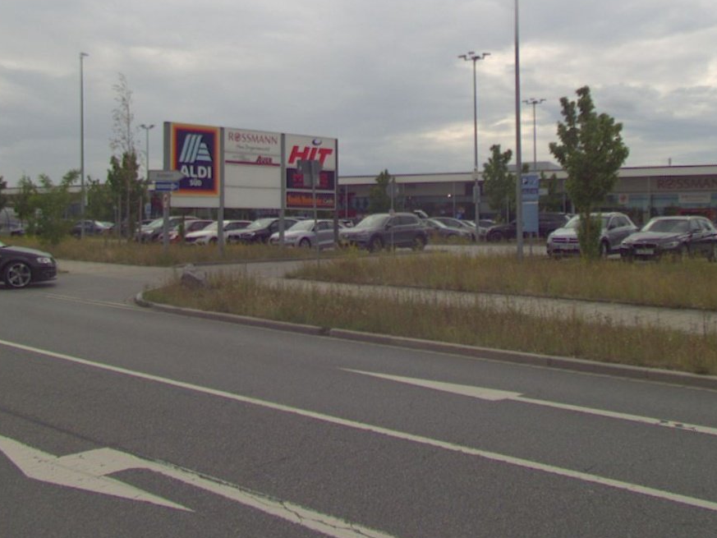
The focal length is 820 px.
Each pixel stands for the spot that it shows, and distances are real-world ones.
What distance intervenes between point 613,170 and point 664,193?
61.7 metres

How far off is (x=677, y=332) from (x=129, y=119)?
78.3 feet

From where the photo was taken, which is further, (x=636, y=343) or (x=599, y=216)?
(x=599, y=216)

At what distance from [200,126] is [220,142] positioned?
2.92ft

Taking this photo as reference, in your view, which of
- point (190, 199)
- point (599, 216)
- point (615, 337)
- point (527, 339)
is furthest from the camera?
point (190, 199)

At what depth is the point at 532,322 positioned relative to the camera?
11512 mm

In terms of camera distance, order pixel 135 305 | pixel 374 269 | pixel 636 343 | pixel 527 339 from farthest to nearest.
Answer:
pixel 374 269
pixel 135 305
pixel 527 339
pixel 636 343

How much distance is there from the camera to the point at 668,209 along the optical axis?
79848 millimetres

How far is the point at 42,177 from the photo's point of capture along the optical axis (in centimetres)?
3192

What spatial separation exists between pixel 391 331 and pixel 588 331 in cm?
271

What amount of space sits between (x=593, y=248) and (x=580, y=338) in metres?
14.9

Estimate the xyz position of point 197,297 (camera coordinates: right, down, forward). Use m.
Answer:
(-3.13, 0.53, 15.81)

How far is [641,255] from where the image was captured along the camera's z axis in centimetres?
2433

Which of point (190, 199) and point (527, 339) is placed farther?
point (190, 199)

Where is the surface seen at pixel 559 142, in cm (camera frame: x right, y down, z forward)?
(571, -352, 2344)

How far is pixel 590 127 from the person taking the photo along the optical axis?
22.7 metres

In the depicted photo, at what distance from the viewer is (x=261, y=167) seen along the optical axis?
29614 millimetres

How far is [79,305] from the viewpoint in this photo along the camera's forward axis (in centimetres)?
1553

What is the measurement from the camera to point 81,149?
4438 cm

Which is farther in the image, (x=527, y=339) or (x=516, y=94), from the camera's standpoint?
(x=516, y=94)

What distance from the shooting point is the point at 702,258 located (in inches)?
797

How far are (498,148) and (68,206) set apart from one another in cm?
2791

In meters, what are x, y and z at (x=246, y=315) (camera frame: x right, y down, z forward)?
(-1.75, 0.70, 12.82)
